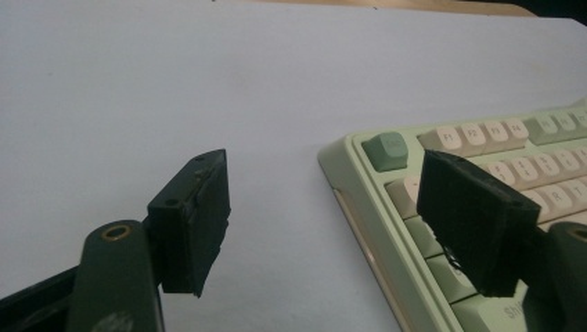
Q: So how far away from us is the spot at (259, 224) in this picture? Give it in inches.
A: 6.0
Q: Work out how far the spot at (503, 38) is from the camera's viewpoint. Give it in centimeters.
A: 39.0
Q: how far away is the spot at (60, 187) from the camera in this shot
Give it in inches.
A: 5.7
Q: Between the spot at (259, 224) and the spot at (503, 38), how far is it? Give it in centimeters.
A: 42.4
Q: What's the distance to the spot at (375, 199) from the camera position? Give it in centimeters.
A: 14.3
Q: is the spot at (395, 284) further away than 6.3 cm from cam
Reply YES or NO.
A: YES.
